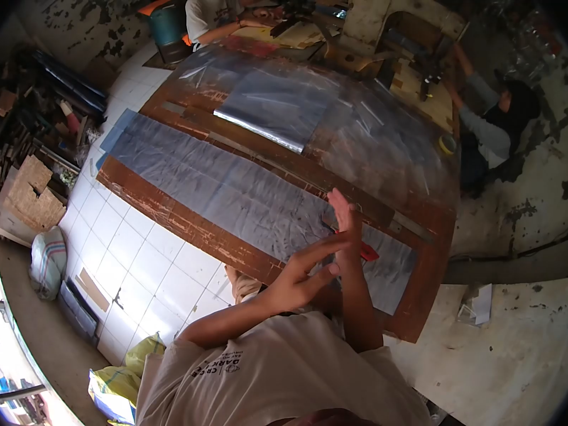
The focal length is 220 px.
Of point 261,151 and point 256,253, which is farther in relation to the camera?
point 261,151

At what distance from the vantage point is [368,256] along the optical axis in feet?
1.818

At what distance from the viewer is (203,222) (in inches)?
23.07

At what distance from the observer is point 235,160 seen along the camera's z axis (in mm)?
602

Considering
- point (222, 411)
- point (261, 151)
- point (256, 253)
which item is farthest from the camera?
point (261, 151)

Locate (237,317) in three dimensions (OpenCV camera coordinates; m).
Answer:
(-0.076, 0.171, 0.328)

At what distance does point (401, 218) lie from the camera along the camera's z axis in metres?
0.591

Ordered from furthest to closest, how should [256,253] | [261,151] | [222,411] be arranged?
1. [261,151]
2. [256,253]
3. [222,411]

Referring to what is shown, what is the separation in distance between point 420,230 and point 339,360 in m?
0.515

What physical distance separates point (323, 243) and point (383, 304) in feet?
1.232

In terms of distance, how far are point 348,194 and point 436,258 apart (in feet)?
1.196

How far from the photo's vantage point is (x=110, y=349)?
4.652ft

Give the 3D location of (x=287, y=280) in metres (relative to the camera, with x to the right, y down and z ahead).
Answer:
(0.005, 0.093, 0.294)

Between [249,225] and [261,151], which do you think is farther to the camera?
[261,151]

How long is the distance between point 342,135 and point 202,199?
18.52 inches

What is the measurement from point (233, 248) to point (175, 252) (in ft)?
4.137

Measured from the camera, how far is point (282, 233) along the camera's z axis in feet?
1.886

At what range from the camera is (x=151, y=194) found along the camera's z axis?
60.6cm

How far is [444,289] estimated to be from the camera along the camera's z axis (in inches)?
30.49

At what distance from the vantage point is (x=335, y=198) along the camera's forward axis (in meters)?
0.454

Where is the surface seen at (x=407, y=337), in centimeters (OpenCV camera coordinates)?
(37.7, 37.4, 51.2)

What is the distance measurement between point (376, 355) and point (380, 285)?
237 mm

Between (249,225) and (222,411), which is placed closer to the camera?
(222,411)
